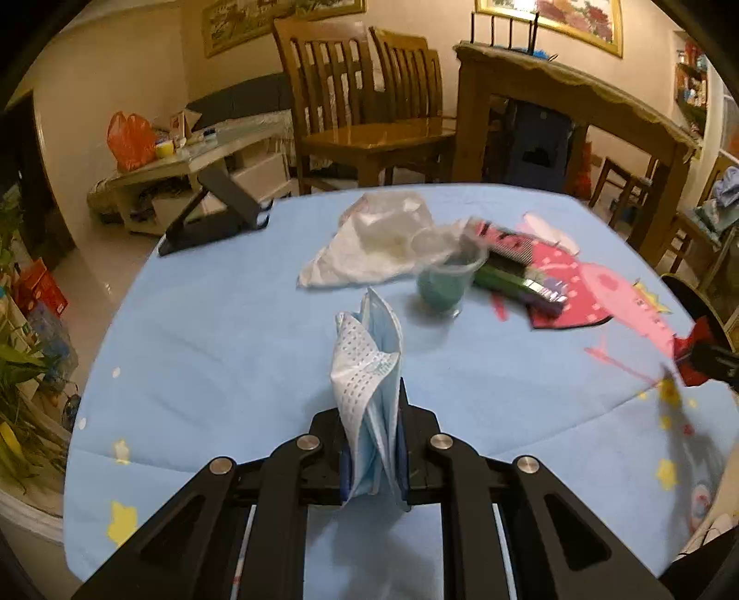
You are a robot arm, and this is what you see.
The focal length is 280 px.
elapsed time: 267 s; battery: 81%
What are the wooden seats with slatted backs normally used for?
They are chairs, used for sitting on.

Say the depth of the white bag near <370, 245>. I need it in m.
approx. 0.220 m

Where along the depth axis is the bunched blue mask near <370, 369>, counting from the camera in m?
approx. 0.094 m

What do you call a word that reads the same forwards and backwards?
A palindrome

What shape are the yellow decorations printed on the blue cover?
Several of them are star-shaped.

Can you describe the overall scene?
This is an indoor room seen from just above a surface with a light blue cover, where a black gripper holds something pale and folded. A few small items lie further back on the cover. Wooden furniture and framed pictures can be seen in the background.

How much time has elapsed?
267 s

